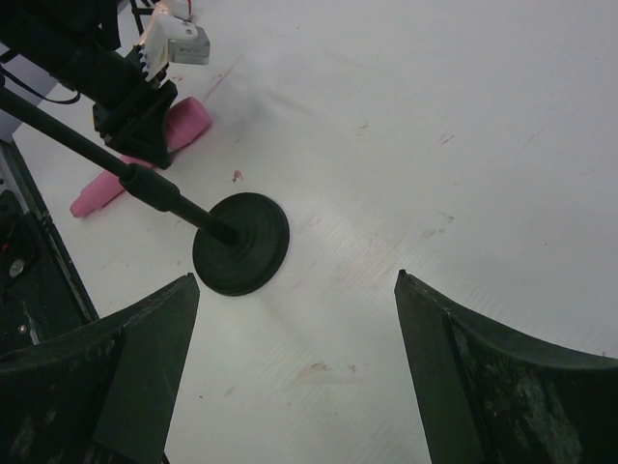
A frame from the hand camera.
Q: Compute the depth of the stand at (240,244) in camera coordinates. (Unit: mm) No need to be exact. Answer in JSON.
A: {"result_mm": 377}
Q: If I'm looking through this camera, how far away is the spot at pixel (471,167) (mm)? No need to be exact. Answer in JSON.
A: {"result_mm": 324}
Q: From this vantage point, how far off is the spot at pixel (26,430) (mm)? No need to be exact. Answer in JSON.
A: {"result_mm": 61}
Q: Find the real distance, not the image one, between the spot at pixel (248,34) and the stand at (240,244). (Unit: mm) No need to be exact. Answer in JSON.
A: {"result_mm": 326}
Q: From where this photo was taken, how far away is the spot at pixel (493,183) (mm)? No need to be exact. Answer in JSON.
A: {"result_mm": 311}
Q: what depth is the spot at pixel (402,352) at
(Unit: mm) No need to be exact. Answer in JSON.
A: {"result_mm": 293}
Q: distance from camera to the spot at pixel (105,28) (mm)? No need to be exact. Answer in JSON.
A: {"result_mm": 349}
